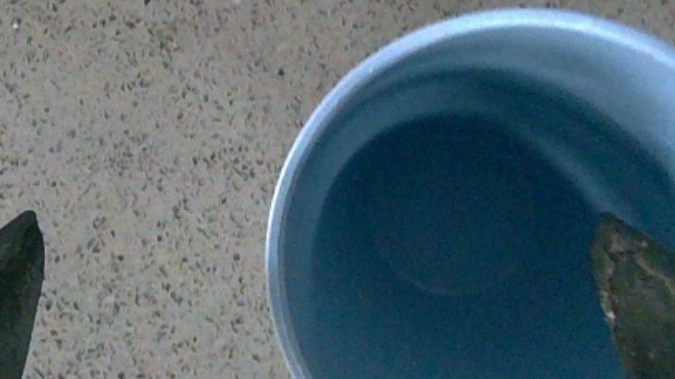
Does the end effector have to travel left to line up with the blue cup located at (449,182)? No.
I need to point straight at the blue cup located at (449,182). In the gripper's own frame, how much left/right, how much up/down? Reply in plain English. The alignment correction needed for the blue cup located at (449,182) in the gripper frame is 52 millimeters right and 52 millimeters down.
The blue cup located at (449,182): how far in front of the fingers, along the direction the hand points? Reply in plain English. Only counting the approach direction, the blue cup located at (449,182) is forward of the fingertip plane by 82 millimeters.
